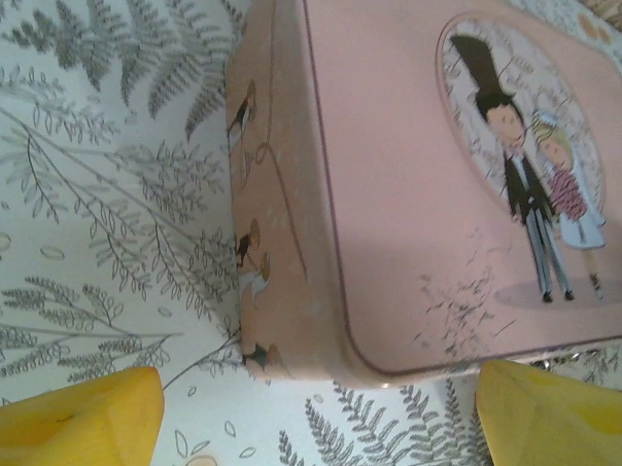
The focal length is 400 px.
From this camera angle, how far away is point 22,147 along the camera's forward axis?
0.158 meters

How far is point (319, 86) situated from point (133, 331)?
0.381ft

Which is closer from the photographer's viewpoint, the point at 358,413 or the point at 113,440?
the point at 113,440

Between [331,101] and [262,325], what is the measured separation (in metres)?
0.085

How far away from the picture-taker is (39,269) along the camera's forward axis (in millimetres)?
149

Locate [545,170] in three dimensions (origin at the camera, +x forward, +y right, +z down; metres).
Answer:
(0.179, 0.105, -0.028)

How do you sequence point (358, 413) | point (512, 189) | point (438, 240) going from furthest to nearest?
point (358, 413), point (512, 189), point (438, 240)

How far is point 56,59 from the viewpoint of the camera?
0.576 ft

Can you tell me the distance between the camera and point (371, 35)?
0.150 m

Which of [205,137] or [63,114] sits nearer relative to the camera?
[63,114]

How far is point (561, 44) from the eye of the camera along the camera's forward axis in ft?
0.753

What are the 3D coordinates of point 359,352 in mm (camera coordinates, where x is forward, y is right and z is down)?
(104, 13, 31)

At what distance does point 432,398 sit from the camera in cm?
21.5

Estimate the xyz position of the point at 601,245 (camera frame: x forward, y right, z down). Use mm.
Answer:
(183, 135, 6)

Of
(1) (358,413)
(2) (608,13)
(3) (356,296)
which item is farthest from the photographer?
(2) (608,13)

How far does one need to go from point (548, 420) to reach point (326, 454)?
0.446 feet

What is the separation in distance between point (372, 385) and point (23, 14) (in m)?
0.208

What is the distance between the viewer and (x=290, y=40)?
0.457 ft

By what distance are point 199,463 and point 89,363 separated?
5.7 cm

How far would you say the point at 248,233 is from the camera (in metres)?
0.171

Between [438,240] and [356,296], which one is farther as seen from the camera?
[438,240]

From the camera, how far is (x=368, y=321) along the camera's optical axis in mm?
108

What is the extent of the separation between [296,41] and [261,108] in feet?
0.112
